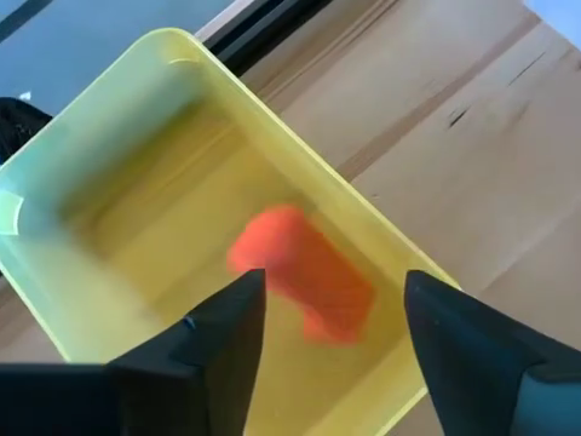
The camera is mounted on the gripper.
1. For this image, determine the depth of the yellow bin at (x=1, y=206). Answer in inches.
7.3 inches
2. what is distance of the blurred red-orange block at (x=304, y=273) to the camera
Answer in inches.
7.6 inches
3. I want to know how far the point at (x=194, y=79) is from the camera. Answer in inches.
8.3 inches
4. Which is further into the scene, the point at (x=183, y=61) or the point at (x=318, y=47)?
the point at (x=318, y=47)
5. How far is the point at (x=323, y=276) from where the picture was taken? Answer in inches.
7.7 inches
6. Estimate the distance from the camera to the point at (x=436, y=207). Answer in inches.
8.1 inches
